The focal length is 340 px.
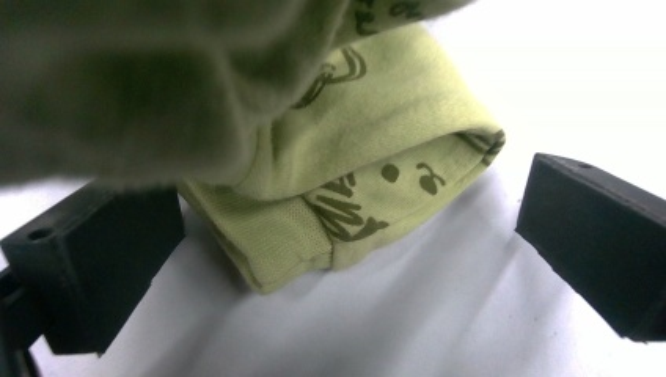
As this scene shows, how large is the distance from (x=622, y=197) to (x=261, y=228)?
76mm

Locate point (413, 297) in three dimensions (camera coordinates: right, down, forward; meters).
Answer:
(0.022, 0.030, 0.095)

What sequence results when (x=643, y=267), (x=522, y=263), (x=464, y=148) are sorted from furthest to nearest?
(x=522, y=263), (x=464, y=148), (x=643, y=267)

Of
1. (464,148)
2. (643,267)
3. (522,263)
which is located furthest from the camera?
(522,263)

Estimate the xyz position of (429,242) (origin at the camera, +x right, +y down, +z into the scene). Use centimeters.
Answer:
(2.8, 1.6, 10.0)

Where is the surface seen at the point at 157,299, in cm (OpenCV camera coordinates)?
(-4.6, 2.9, 8.9)

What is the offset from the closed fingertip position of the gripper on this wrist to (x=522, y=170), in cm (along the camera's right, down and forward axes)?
(5.7, -0.1, 0.3)

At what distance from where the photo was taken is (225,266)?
9.4 cm

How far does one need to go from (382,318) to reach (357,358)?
0.040 ft

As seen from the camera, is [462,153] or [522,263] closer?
[462,153]

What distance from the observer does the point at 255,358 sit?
87mm

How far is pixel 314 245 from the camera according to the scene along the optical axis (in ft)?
0.30

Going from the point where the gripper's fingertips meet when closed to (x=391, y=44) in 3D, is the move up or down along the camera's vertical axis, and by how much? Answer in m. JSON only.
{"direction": "up", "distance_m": 0.028}

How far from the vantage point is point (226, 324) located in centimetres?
8.8

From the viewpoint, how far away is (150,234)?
0.07 metres

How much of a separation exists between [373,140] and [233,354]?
6.4 cm

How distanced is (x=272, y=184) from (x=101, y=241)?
1.31 inches

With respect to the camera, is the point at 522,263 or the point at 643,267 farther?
the point at 522,263

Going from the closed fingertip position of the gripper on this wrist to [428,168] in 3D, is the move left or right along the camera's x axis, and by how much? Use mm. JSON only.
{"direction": "right", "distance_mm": 18}

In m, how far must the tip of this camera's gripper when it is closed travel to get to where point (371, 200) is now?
0.03

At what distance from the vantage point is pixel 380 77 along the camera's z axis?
7.6 centimetres

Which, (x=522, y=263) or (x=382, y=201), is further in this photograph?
(x=522, y=263)

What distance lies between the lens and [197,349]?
0.09 meters

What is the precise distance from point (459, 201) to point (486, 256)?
0.02 meters

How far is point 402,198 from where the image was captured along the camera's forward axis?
8.1cm

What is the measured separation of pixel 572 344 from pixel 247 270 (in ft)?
0.31

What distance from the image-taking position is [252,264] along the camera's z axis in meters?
0.09
